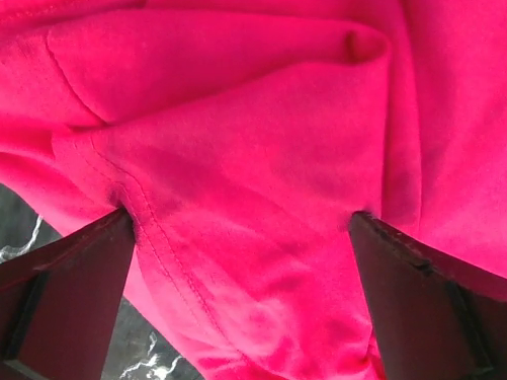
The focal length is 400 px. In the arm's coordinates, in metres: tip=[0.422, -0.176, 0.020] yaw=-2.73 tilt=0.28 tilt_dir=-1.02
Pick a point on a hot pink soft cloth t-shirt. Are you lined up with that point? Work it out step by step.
Hot pink soft cloth t-shirt: pixel (248, 85)
Going straight down, the gripper lands at: (243, 222)
Offset right in the picture ≈ 0.001 m
Offset up in the picture ≈ 0.054 m
Picture right, in the arm's axes = (cos(yaw), sin(yaw)) = (cos(-2.73), sin(-2.73)) = (-0.916, -0.400)
Picture up, in the arm's axes = (-sin(yaw), cos(yaw)) = (0.400, -0.916)
Move = offset right · picture right + offset up · picture up = 0.001 · (-0.916, -0.400) + 0.054 · (0.400, -0.916) = (0.021, -0.050) m
Target = tip + move = (0.422, -0.176) + (0.021, -0.050) = (0.443, -0.226) m
Length of the move = √(0.021² + (-0.050)²) = 0.054 m
Lined up (within 0.02 m)? 0.054 ≥ 0.02, so no
